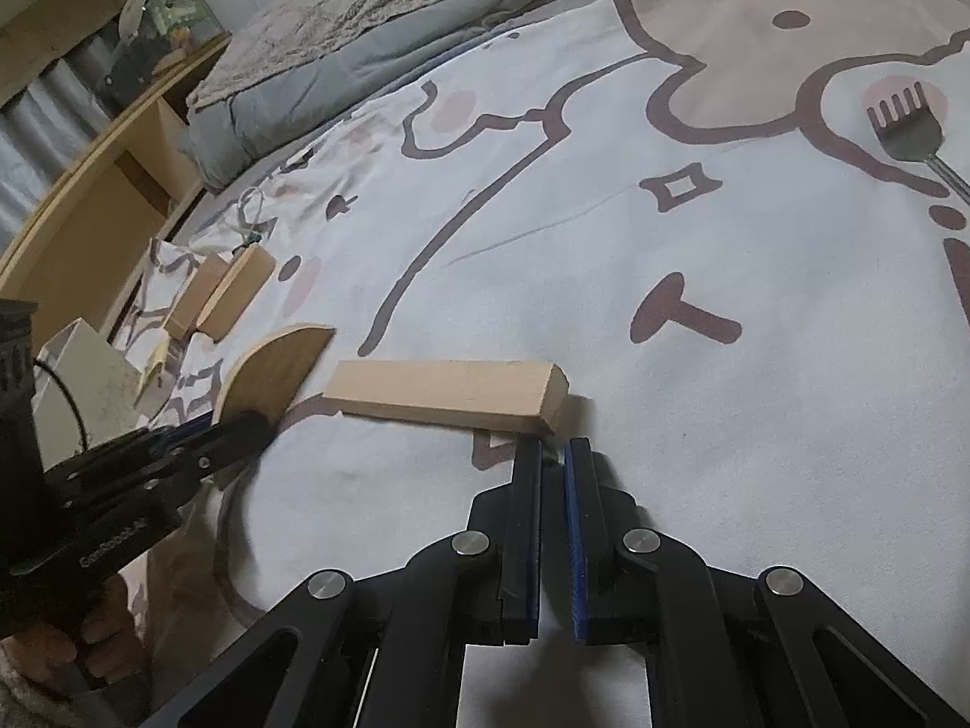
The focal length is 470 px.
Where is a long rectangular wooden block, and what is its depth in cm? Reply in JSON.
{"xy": [496, 395], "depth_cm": 12.7}
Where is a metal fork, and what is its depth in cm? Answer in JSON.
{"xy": [908, 135], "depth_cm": 12.0}
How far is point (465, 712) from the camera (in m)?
0.084
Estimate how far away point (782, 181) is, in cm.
14.0
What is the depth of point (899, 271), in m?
0.101
